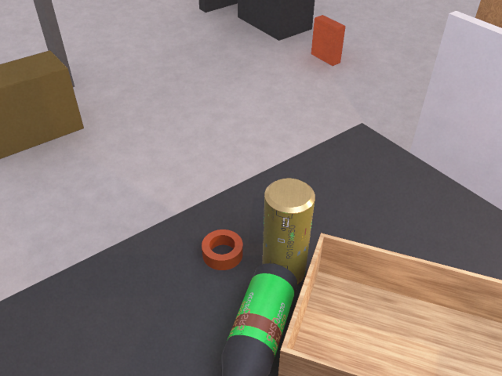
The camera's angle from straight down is 48°.
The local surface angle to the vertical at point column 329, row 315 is 90°.
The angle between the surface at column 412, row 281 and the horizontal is 90°.
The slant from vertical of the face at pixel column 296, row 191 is 90°.
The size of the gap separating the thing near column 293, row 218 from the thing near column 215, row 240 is 3 cm.
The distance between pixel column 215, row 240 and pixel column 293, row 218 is 16 cm.
